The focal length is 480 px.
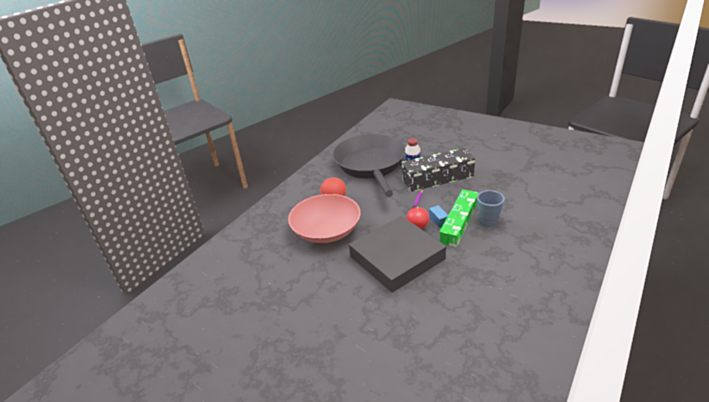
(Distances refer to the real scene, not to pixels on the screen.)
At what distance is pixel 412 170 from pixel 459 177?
6.22 inches

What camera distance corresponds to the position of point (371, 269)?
3.755 ft

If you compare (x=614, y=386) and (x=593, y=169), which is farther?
(x=593, y=169)

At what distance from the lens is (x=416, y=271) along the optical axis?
1.13m

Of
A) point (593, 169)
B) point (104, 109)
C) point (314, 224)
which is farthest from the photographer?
point (104, 109)

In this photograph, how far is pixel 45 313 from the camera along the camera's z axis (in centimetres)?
217.3

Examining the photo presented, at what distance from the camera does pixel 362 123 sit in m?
1.83

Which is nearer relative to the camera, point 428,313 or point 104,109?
point 428,313

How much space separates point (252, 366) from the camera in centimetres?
97.4

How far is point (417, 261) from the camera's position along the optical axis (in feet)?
3.68

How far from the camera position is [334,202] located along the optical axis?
1363 millimetres

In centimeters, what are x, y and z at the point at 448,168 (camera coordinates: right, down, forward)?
(28.1, -9.6, 142.4)

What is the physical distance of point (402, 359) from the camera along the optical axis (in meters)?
0.96

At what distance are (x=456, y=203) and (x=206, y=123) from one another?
1.75m

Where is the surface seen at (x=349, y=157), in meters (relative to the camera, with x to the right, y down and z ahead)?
(-0.019, -0.149, 1.625)

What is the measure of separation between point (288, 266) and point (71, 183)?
117.9 cm

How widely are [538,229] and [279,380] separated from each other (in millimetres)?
751

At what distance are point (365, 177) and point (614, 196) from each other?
714mm

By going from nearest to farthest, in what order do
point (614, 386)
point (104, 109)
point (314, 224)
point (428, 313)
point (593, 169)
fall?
point (614, 386) < point (428, 313) < point (314, 224) < point (593, 169) < point (104, 109)

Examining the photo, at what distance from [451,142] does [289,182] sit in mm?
575

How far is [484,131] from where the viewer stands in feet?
5.59

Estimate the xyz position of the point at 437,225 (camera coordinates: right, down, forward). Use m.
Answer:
(0.224, 0.067, 1.288)

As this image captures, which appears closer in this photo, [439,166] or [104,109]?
[439,166]
